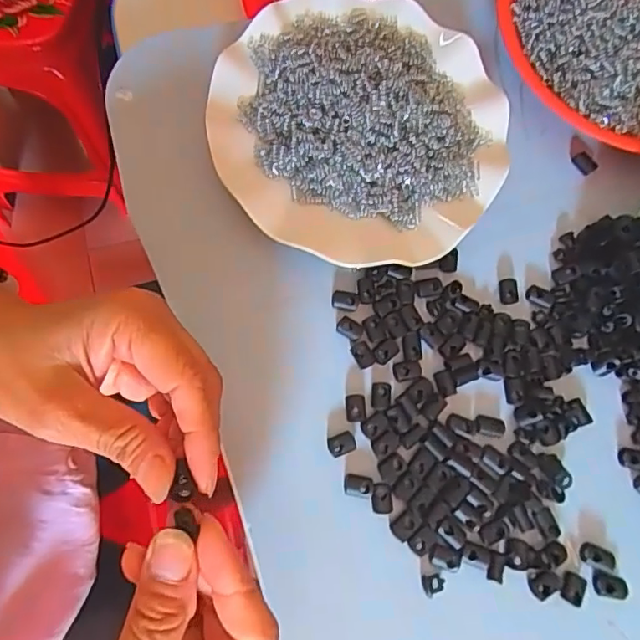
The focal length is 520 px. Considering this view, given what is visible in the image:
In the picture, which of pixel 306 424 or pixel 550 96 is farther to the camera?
pixel 550 96

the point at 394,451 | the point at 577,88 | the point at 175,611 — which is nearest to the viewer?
the point at 175,611

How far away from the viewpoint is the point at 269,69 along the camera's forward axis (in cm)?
31.2

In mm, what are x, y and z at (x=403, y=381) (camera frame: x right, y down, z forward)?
(47, 34, 309)

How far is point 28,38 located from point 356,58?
527 mm

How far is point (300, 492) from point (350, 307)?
0.106 meters

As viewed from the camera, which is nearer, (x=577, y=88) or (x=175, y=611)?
(x=175, y=611)

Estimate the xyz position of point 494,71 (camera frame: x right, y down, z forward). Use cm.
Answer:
(12.0, -17.4, 35.4)

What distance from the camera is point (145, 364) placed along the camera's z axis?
0.685 ft

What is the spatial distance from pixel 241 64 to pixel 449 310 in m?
0.200

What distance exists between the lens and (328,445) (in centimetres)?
29.9

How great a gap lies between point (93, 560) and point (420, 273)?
0.967 feet

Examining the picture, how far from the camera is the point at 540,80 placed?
0.340m

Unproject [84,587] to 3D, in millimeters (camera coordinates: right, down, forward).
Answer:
(-158, 176, 359)

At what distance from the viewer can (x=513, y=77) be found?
347 millimetres

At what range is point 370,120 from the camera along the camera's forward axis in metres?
0.305

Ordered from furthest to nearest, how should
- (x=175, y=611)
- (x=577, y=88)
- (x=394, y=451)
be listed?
(x=577, y=88) > (x=394, y=451) > (x=175, y=611)

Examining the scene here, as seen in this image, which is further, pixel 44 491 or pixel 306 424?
pixel 44 491

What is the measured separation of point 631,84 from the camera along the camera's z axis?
1.110 ft

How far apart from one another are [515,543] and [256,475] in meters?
0.143

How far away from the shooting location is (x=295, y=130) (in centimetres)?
30.7

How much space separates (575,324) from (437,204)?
106mm

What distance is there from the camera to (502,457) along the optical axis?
308mm
